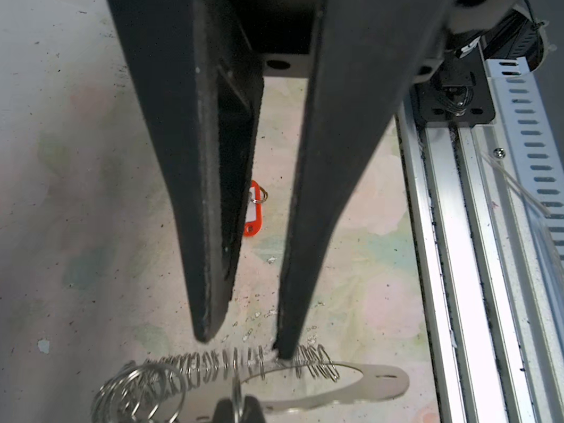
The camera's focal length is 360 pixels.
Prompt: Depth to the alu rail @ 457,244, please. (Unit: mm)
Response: Its depth is about 321 mm.

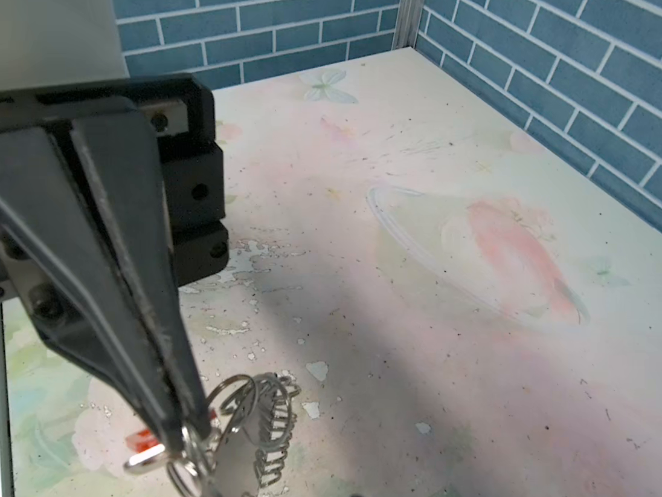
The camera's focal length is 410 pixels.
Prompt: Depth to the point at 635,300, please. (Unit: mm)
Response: Its depth is about 461 mm.

